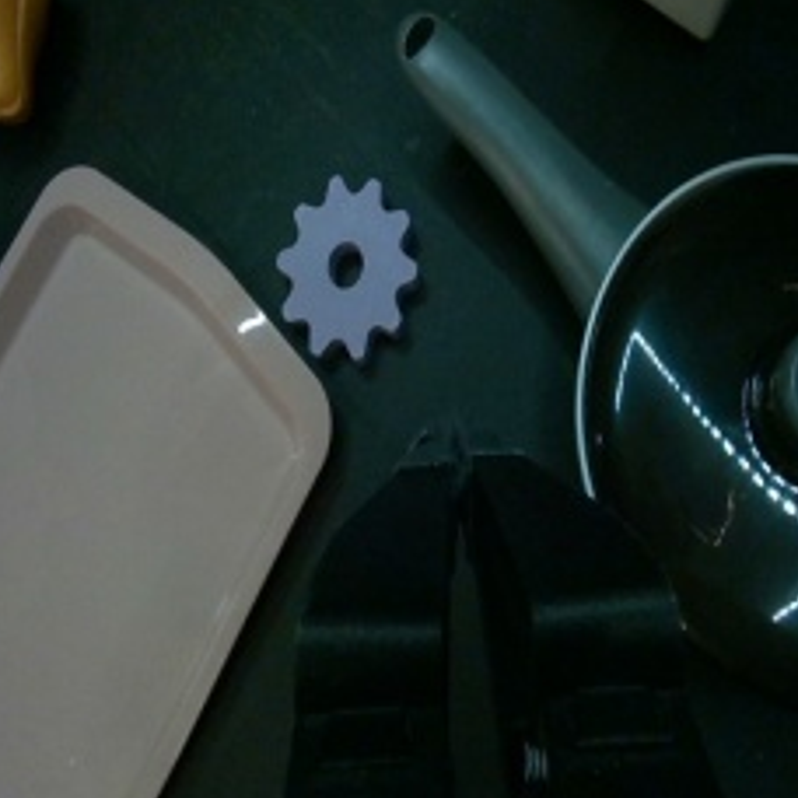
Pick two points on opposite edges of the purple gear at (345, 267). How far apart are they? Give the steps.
Actual span ≈ 5.3 cm
Edges: (277, 261), (413, 273)
Span in pixels = √((413 − 277)² + (273 − 261)²) = 137 px
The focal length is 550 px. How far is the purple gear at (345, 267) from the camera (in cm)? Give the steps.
Distance = focal length × actual span ÷ span in pixels = 550 × 5.3 ÷ 137 = 21.3 cm
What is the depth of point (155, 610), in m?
0.202
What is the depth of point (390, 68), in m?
0.222
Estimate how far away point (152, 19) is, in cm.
24.3
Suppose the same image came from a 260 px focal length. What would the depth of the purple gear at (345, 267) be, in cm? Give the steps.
Distance = focal length × actual span ÷ span in pixels = 260 × 5.3 ÷ 137 = 10.1 cm
